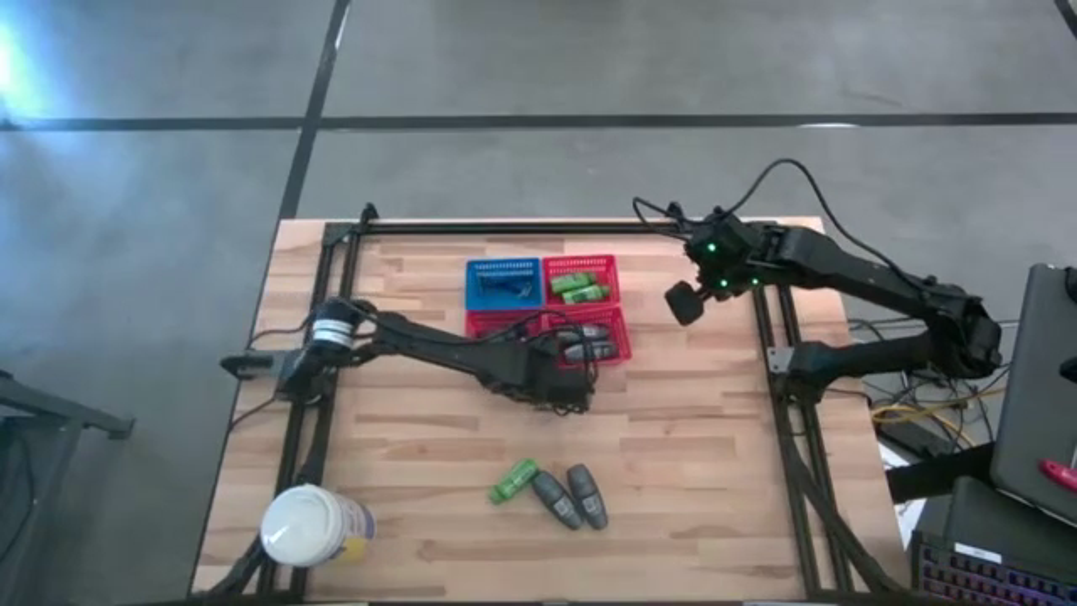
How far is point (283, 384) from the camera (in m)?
0.886
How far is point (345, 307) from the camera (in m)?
0.732
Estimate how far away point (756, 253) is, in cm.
73.2
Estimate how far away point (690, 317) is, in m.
0.833
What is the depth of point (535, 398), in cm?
77.2
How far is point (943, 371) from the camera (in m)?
0.713
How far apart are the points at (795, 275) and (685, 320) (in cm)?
18.6
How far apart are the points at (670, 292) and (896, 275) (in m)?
0.295
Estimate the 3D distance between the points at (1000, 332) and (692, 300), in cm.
38.6
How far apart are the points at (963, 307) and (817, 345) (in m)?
0.262
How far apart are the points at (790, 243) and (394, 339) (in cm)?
53.3
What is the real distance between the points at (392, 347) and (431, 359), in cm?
5.6
